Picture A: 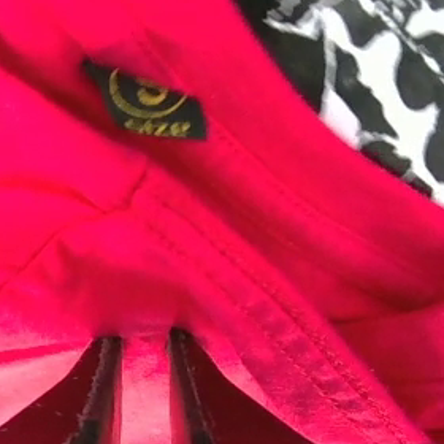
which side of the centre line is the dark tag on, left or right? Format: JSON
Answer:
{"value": "left"}
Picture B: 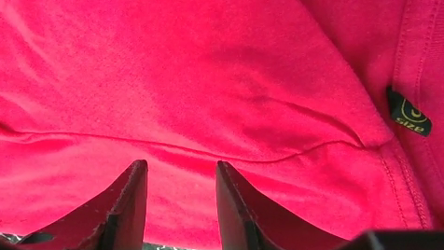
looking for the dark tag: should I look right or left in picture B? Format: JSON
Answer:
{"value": "right"}
